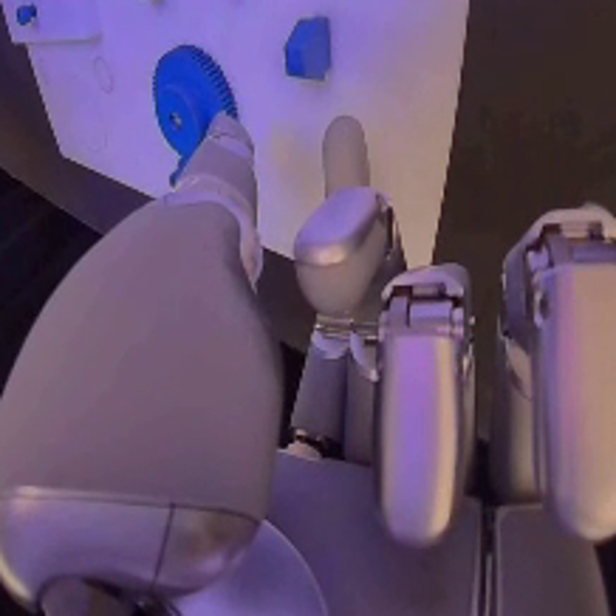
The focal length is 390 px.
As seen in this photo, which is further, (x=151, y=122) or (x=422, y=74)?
(x=151, y=122)

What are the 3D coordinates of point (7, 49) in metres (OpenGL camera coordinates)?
(-0.345, 0.226, -0.310)

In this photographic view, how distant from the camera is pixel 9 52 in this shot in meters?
0.31

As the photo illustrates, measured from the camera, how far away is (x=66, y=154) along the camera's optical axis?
0.35 m

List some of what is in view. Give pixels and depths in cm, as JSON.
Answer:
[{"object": "gear", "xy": [193, 89], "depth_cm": 18.7}]

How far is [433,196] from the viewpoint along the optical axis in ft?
0.56

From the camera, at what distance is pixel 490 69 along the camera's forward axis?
0.418ft

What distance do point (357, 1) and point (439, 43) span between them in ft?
0.12

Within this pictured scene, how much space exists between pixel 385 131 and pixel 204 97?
9.7 centimetres

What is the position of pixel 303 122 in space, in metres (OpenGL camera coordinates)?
(-0.002, 0.074, -0.183)

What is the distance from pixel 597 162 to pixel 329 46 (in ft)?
0.40

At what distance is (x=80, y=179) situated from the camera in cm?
36.3

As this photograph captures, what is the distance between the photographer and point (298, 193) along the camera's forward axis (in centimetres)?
21.1

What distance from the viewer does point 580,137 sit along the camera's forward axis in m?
0.12

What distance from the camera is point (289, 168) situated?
20.4cm

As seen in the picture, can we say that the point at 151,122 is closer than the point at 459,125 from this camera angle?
No

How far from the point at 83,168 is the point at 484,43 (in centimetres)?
37.7

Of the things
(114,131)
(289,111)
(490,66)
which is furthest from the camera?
(114,131)
